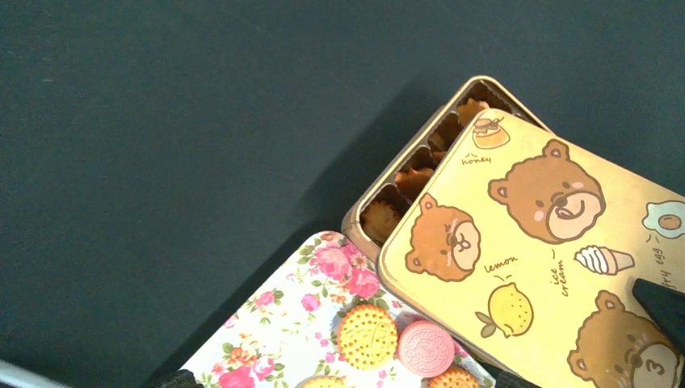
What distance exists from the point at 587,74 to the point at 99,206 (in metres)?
0.50

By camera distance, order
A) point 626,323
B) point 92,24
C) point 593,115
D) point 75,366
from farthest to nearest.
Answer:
point 593,115, point 92,24, point 75,366, point 626,323

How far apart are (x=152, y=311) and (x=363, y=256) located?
165 millimetres

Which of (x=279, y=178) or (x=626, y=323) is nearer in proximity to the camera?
(x=626, y=323)

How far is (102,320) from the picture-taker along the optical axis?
255 millimetres

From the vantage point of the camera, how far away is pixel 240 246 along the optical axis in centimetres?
28.4

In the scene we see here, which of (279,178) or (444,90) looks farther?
(444,90)

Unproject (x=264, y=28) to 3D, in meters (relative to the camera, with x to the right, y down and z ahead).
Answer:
(-0.076, -0.158, 0.330)

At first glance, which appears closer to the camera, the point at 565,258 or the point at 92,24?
the point at 565,258

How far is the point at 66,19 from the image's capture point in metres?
0.30

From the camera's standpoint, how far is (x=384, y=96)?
0.34 meters

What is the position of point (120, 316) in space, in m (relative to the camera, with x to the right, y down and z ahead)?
(-0.166, 0.089, 0.257)

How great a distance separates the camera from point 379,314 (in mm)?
278

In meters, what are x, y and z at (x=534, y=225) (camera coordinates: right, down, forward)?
(0.133, 0.020, 0.246)

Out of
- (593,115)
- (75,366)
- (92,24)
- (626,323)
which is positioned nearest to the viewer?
(626,323)

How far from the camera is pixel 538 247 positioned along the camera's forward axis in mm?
238

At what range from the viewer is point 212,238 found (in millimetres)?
281

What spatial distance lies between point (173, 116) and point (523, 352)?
31.1 cm

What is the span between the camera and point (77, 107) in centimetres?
28.4

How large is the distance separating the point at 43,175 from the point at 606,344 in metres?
0.41

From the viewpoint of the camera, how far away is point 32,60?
286mm

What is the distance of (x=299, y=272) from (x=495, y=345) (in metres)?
0.15

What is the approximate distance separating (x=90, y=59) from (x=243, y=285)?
231mm
